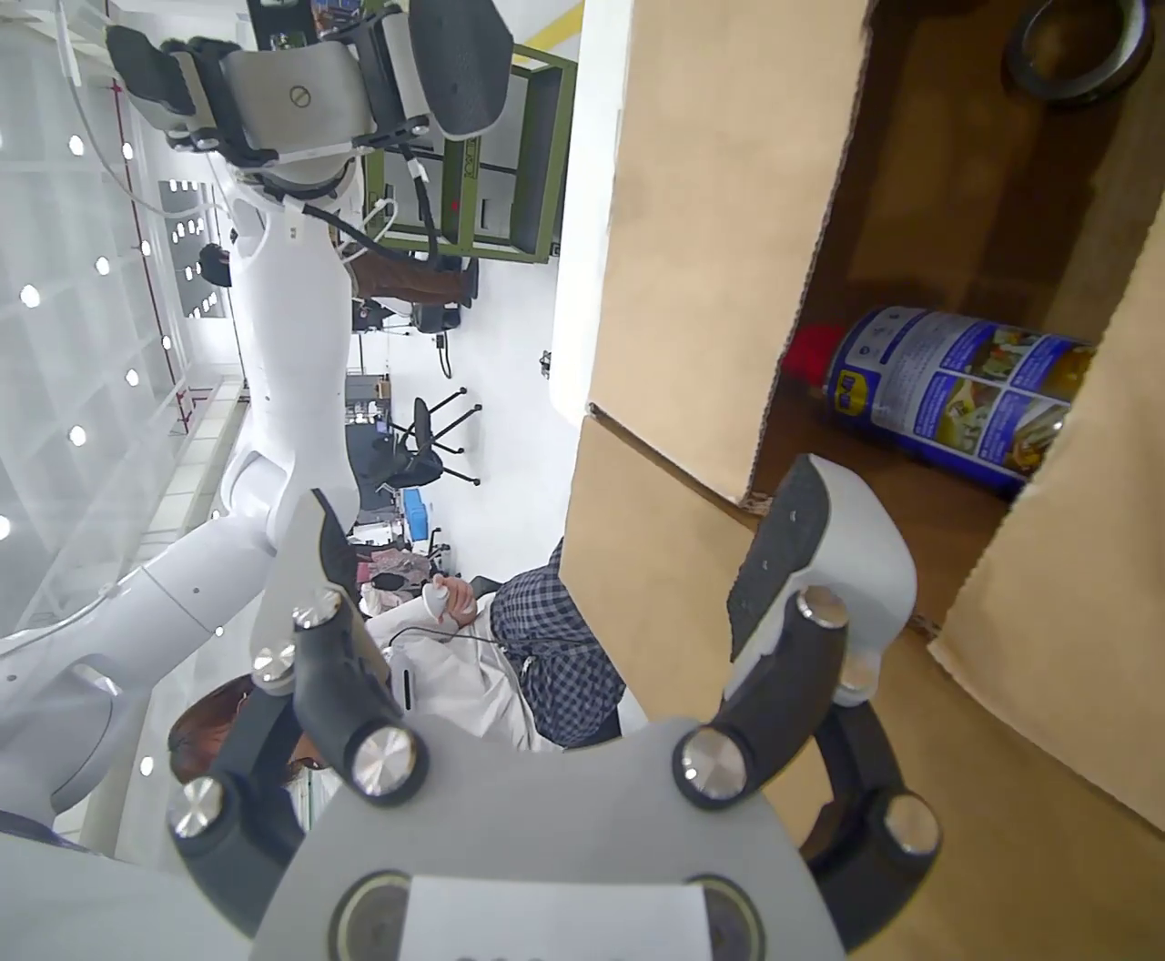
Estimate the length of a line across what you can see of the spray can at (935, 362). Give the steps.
Real span ≈ 6.0 cm
Edge pixels: (900, 447), (956, 314)
Span in pixels = √((956 − 900)² + (447 − 314)²) = 144 px
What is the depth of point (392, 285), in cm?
263.2
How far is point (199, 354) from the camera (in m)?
5.312
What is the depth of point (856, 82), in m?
0.098
